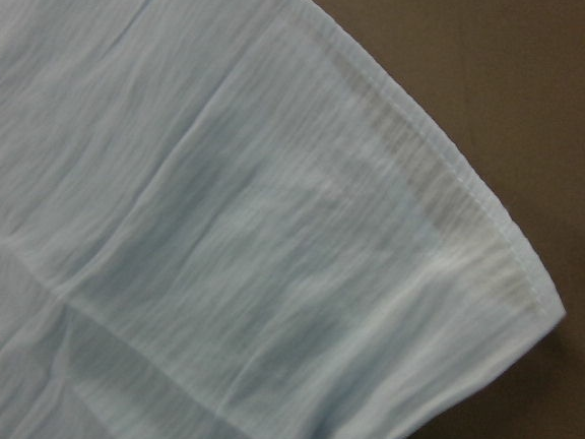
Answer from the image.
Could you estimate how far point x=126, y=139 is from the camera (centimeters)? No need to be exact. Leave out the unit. 20
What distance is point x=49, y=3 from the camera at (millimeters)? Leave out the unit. 231
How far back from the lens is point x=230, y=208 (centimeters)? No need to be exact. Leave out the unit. 18
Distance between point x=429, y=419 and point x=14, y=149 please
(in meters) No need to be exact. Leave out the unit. 0.21
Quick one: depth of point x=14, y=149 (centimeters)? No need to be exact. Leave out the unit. 22
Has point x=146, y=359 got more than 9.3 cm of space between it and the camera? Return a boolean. True
